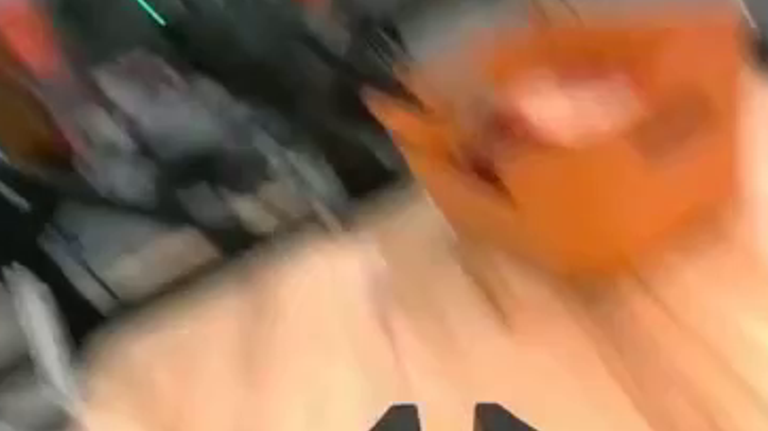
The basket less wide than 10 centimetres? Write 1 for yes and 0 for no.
0

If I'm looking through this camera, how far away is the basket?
About 41.8 centimetres.

